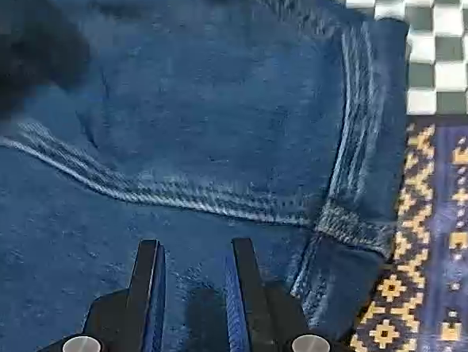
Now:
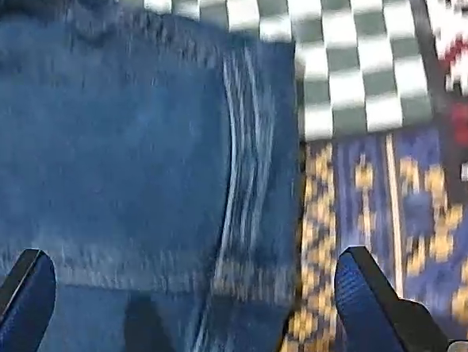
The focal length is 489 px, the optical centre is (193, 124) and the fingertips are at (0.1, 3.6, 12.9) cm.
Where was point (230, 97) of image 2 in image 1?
[347, 62]
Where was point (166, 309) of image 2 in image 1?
[271, 246]
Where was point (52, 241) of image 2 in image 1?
[165, 170]
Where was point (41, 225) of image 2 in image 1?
[155, 156]
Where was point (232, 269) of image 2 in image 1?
[337, 217]
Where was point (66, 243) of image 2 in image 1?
[177, 173]
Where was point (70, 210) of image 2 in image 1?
[185, 146]
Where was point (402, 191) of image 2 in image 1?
out of view
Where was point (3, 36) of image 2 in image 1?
out of view
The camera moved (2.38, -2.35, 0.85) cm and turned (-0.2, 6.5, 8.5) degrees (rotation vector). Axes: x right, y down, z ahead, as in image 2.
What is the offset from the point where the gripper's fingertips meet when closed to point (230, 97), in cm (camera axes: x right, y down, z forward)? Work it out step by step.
Same point in image 1: (347, 62)
Lens distortion: small
Corrected for the turn = (347, 62) rotated by (0.2, -6.5, -8.5) degrees = (278, 45)
Parallax in y = 45 − 97 = -52 px
Pixels from centre = 45 − 124 = -79 px
Depth = (focal length × move down − pixels from centre × move ahead) / parallax = (489 × (-2.35) − (-79) × 0.85) / (-52) = (-1149.15 − (-67.15)) / (-52) = -1082 / (-52) = 20.8 cm
Right of the camera = (x − centre x) × depth / focal length = (230 − 193) × 20.8 / 489 = 1.6 cm
Down from the camera = (y − centre y) × depth / focal length = (97 − 124) × 20.8 / 489 = -1.1 cm
From the fingertips = (right, down, depth) − fingertips = (1.6, -1.1, 20.8) − (0.1, 3.6, 12.9) = (1.5, -4.7, 7.9) cm
Between the fingers? no
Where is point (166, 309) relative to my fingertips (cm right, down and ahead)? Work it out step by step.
Same point in image 1: (271, 246)
Lens distortion: too large to triangulate
Depth ≈ 16.1 cm
Right of the camera ≈ -1.0 cm
Down from the camera ≈ 6.4 cm
From the fingertips = (right, down, depth) − fingertips = (-1.0, 6.4, 16.1) − (0.1, 3.6, 12.9) = (-1.1, 2.8, 3.2) cm
Between the fingers? no
